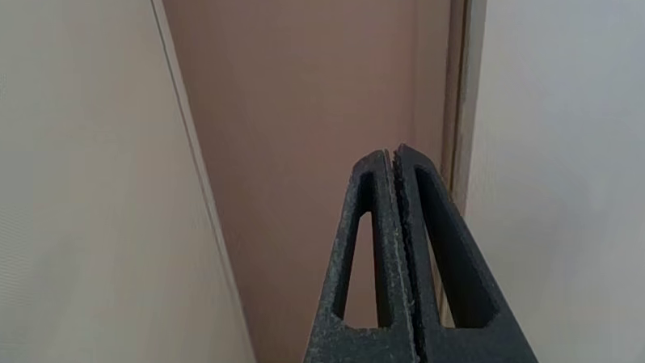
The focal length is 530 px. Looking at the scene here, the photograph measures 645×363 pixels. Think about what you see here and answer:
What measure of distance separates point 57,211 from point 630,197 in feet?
1.944

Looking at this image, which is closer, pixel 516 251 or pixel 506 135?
pixel 506 135

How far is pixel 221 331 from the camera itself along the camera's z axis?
623mm

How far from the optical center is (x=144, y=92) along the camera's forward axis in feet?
1.437

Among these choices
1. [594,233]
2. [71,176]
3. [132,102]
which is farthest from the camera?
[594,233]

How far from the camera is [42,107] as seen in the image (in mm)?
302

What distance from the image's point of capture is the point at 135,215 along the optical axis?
0.413 metres

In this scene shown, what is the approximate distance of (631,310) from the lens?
0.721m

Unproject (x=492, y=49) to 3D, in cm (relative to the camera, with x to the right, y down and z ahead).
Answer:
(16.5, -12.8, 50.3)

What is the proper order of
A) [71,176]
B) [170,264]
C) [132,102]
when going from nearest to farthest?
[71,176]
[132,102]
[170,264]

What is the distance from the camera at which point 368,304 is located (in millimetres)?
844

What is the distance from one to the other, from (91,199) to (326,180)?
1.278 feet

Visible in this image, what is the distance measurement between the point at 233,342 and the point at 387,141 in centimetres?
32.3

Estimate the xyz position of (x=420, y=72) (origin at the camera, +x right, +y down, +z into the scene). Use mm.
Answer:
(113, -125, 598)

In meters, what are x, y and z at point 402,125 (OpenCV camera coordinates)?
(0.100, -0.069, 0.647)

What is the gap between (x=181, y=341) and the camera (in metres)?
0.499

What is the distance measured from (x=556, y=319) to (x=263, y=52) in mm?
548

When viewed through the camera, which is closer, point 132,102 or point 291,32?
point 132,102

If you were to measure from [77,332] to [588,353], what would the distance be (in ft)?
2.434

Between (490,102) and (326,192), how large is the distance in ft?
0.867

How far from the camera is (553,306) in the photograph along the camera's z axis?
720mm

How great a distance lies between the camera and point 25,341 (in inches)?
11.07
